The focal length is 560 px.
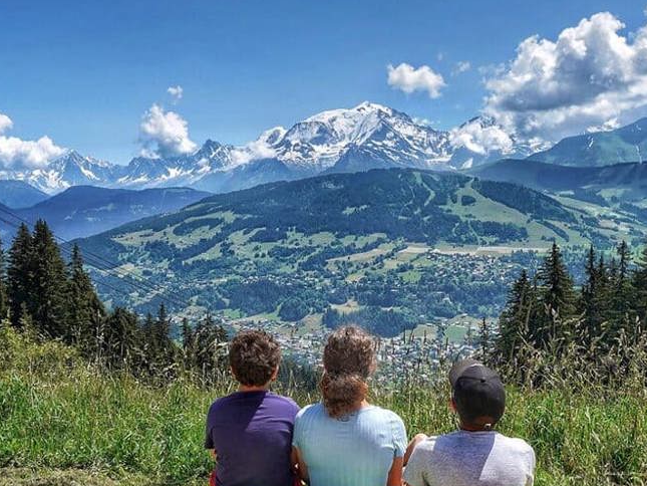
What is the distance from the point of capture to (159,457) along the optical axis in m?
5.61

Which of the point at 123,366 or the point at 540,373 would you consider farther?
the point at 123,366

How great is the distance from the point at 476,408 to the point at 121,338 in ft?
28.3

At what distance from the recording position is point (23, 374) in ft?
25.3

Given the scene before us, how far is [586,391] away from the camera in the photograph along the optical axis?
5734 mm

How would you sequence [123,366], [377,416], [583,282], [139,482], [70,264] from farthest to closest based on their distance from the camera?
[70,264]
[583,282]
[123,366]
[139,482]
[377,416]

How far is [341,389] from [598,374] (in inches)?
154

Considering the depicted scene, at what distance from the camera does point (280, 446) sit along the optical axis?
12.3ft

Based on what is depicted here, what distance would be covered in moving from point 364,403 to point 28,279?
4440cm

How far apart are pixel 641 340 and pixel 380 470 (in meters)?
3.54

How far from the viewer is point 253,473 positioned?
3763mm

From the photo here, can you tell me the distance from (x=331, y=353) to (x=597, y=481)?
9.20ft

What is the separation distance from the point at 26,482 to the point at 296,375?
4003mm

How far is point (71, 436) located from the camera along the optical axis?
19.6 feet

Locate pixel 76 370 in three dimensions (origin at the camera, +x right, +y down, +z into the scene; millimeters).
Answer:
(-3405, 1770, 7948)

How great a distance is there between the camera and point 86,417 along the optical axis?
6277 mm

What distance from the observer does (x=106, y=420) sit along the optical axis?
626 centimetres

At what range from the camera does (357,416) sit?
351 cm

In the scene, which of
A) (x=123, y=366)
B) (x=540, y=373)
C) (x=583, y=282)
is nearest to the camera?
(x=540, y=373)

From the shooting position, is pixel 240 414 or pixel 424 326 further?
pixel 424 326

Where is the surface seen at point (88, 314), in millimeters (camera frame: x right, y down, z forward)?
(-16086, 5000, 39581)

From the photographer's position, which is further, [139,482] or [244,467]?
[139,482]

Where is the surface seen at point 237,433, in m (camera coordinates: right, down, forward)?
(-0.58, 1.29, 3.81)
